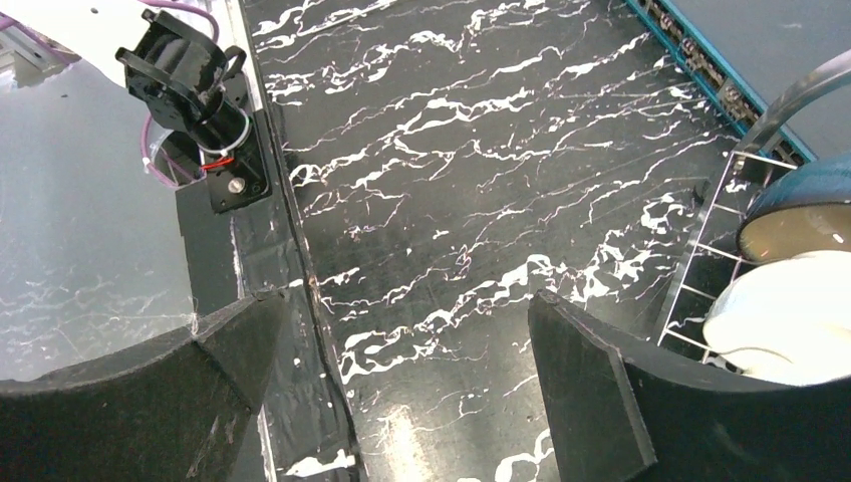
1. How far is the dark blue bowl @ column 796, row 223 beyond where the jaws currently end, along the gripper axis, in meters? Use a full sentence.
The forward offset of the dark blue bowl @ column 796, row 223 from the gripper's fingertips along the tool axis is 0.097 meters.
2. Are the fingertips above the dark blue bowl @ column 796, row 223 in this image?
No.
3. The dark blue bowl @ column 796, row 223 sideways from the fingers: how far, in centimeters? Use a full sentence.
In the left-right direction, the dark blue bowl @ column 796, row 223 is displaced from the claw by 23.9 centimeters right.
